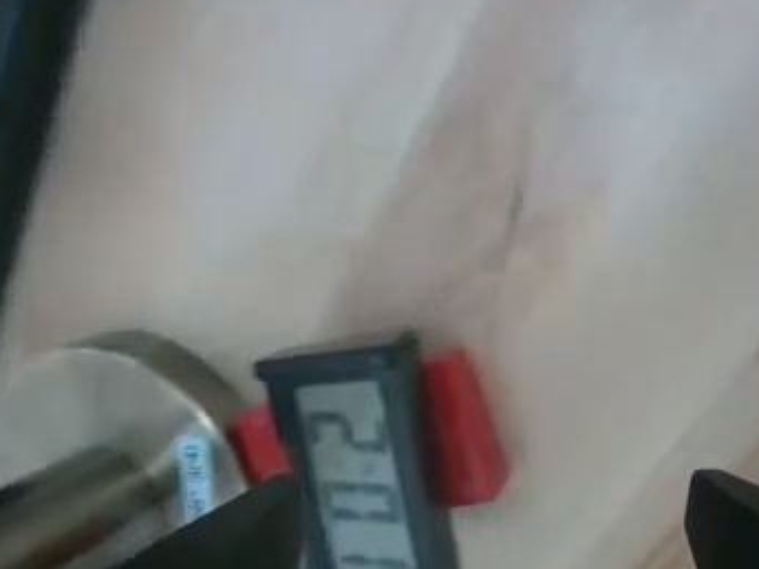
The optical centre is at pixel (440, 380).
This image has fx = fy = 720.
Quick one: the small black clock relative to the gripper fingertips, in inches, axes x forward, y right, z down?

(1.7, -1.2, -0.7)

